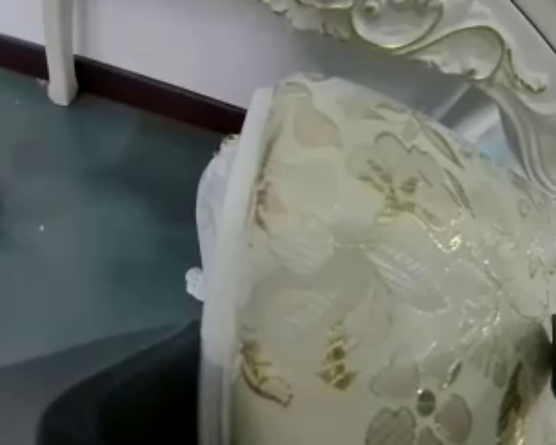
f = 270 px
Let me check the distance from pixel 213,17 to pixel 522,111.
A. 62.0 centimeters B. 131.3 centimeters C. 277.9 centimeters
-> A
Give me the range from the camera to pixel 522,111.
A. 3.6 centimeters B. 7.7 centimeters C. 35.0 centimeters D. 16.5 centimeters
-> D
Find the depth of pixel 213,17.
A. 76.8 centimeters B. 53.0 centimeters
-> B
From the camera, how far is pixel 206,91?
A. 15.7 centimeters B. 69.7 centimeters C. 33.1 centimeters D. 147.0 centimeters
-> B
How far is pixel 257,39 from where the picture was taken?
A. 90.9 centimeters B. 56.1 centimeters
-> B
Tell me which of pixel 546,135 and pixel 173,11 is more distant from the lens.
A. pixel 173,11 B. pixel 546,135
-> A
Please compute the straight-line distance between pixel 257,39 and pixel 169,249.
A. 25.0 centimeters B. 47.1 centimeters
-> B
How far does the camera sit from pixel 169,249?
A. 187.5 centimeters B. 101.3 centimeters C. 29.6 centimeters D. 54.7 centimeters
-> D
